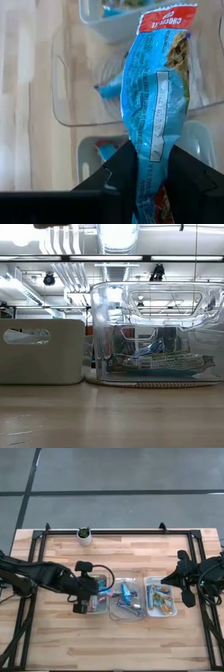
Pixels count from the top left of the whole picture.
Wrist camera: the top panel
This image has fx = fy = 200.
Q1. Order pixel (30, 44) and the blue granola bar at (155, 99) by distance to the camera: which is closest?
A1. blue granola bar at (155, 99)

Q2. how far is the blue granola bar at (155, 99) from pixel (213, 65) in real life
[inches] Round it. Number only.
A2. 12

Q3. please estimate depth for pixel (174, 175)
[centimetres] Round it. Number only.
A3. 8

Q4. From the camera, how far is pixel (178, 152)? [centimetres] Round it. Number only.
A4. 9

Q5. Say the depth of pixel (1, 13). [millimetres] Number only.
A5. 543

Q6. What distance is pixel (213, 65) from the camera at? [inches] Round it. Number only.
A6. 13

